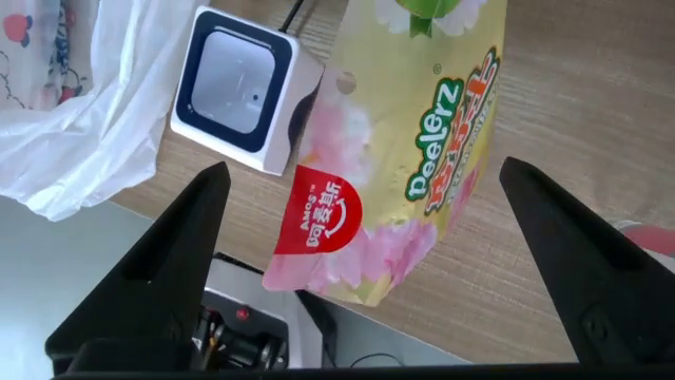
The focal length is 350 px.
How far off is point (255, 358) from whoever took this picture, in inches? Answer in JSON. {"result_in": 37.3}
